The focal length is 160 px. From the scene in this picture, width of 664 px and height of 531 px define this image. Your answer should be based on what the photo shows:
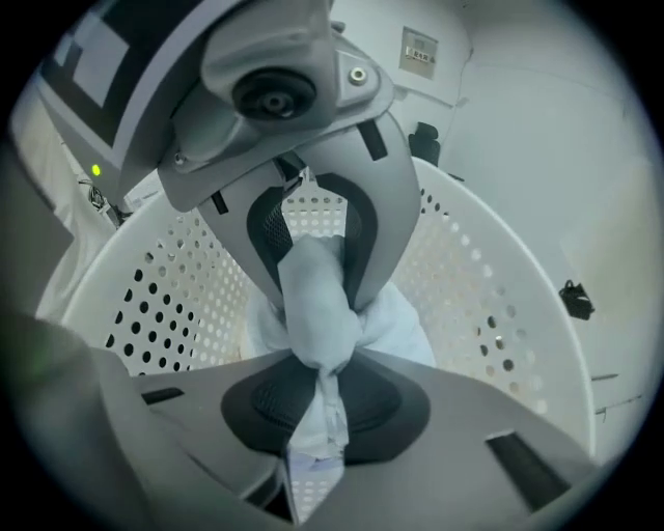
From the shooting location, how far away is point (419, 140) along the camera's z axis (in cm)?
137.9

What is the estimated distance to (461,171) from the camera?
4.532 feet

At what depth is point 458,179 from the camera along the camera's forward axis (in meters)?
1.391

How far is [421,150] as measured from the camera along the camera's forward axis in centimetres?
142.8
